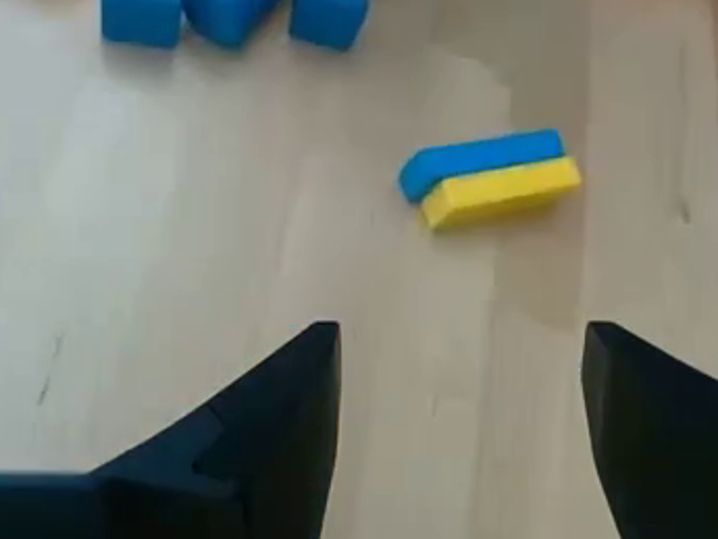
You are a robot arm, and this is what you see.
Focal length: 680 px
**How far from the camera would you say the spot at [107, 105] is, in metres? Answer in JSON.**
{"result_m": 0.267}

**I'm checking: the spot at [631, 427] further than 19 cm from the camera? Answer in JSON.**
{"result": false}

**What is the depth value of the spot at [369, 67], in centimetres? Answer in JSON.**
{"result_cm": 31.6}

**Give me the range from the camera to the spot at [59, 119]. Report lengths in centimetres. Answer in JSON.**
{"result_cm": 25.8}

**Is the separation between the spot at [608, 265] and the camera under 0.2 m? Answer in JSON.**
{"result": false}

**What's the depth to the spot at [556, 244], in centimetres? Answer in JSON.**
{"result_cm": 31.9}

